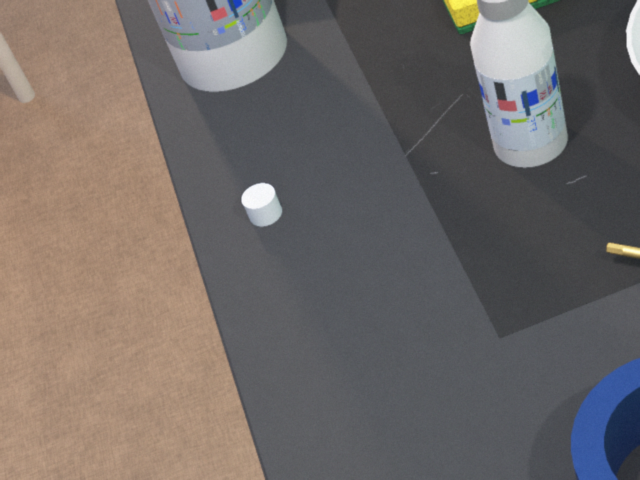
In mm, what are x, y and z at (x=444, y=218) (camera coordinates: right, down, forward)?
(80, -14, 811)

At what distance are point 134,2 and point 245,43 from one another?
0.599ft

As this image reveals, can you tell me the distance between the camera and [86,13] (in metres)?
2.207

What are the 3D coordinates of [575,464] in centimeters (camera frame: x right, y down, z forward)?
(12.3, 10.8, 61.2)

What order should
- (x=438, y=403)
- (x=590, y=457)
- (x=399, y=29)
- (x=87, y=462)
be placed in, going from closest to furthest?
(x=590, y=457), (x=438, y=403), (x=399, y=29), (x=87, y=462)

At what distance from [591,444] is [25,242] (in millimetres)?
1347

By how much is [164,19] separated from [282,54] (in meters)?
0.098

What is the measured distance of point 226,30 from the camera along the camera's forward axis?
3.028 feet

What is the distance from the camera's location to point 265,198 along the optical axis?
2.761ft

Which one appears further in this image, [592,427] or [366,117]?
[366,117]

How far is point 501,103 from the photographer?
0.787 m

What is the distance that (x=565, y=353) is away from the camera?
2.349 ft

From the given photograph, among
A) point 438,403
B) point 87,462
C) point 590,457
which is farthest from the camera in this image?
point 87,462

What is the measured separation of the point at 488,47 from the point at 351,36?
0.221 metres

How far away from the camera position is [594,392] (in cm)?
63.6

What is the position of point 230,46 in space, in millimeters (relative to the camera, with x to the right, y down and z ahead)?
(-66, -142, 933)

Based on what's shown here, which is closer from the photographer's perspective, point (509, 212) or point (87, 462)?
point (509, 212)

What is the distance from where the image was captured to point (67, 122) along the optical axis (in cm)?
200.8

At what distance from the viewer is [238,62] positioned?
944 millimetres

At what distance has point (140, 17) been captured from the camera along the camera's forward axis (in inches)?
41.68

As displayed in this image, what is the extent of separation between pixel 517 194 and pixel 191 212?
227 mm

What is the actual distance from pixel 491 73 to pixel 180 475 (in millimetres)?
850
